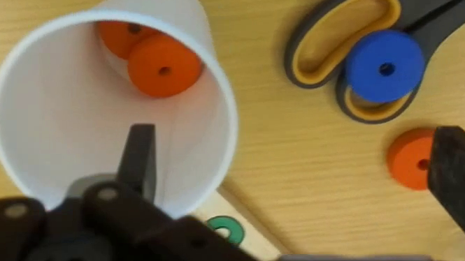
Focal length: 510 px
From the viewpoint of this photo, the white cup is 8 inches away.
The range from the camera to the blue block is 10 inches.
